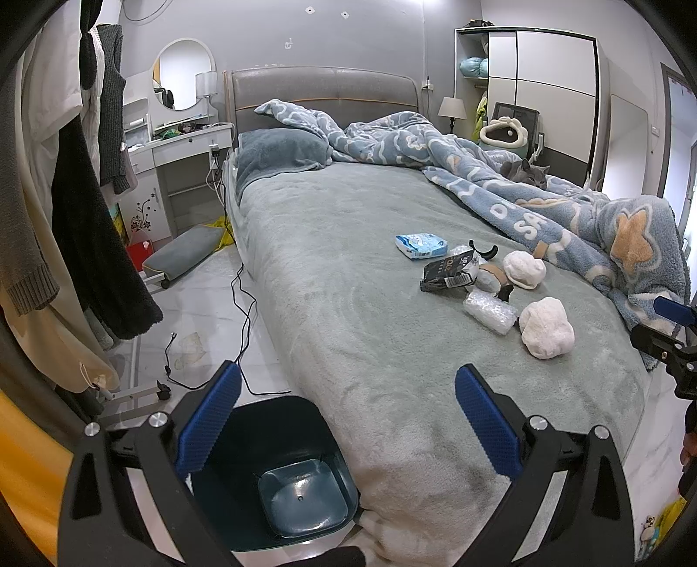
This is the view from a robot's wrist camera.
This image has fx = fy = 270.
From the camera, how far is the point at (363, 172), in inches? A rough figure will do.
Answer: Estimated at 36 in.
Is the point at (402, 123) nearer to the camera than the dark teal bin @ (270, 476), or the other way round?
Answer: It's the dark teal bin @ (270, 476).
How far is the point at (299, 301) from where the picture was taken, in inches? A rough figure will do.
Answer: Around 15 in.
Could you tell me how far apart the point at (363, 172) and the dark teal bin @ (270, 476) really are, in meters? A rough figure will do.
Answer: 0.97 m
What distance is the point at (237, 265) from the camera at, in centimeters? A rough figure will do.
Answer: 122 cm or so.
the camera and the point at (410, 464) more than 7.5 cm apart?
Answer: Yes.
